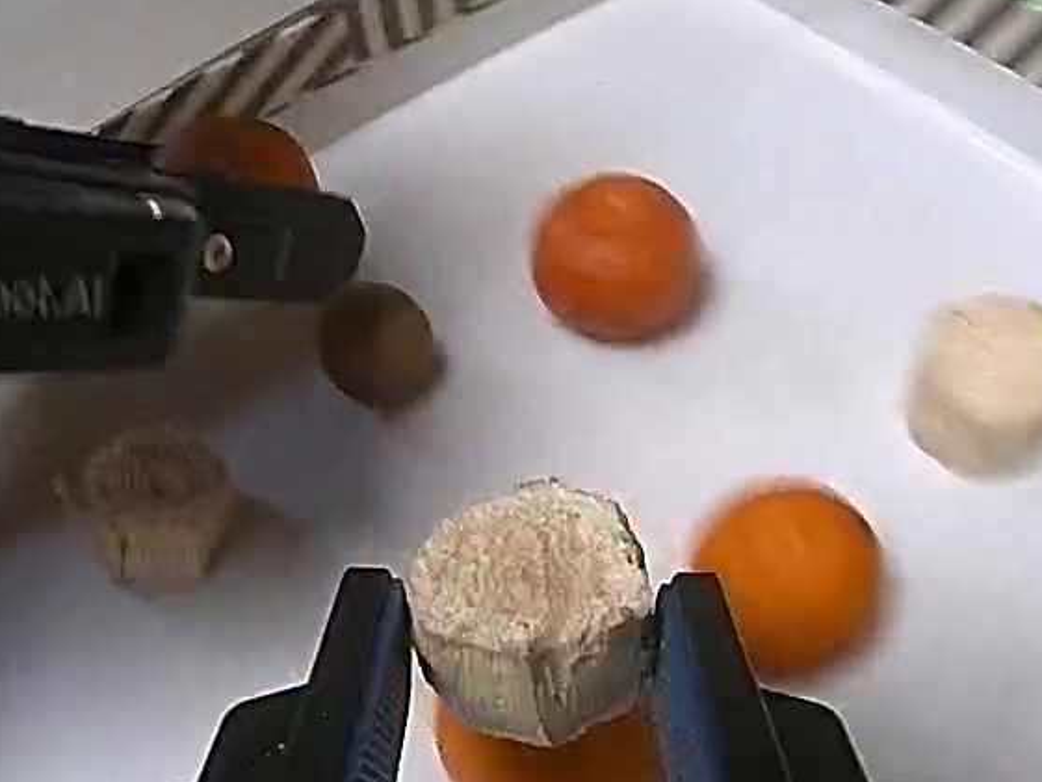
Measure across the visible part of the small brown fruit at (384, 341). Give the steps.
True size: about 2.2 cm
Edge pixels: (337, 389), (418, 307)
Size in pixels = sqrt((418 - 337)^2 + (389 - 307)^2) = 115 px
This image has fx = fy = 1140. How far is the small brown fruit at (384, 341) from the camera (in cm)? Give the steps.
Depth = focal length * true size / size in pixels = 1140 * 2.2 / 115 = 21.8 cm
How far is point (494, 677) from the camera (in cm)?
11.3
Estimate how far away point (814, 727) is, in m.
0.095
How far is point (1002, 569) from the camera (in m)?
0.182
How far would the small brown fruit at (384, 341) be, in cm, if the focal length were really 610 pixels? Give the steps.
Depth = focal length * true size / size in pixels = 610 * 2.2 / 115 = 11.7 cm
